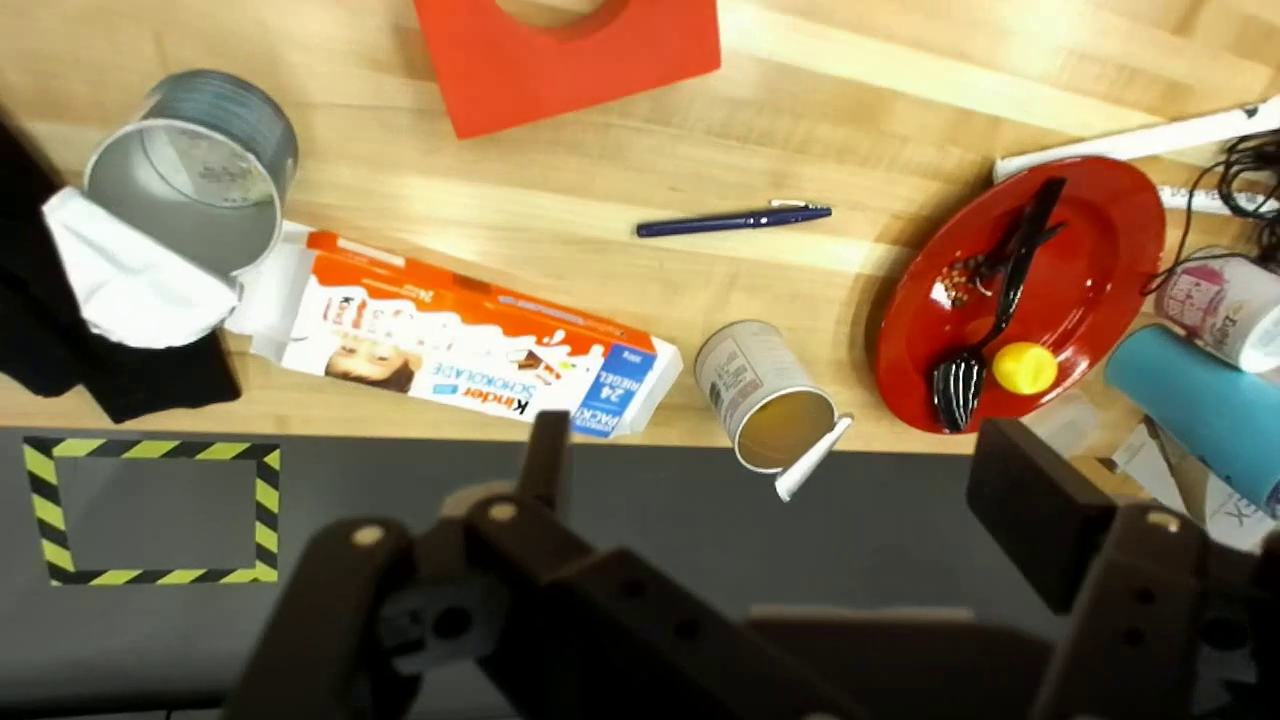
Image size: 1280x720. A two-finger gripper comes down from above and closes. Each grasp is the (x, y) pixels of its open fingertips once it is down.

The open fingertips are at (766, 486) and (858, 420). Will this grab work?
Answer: No

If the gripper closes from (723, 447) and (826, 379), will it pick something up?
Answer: Yes

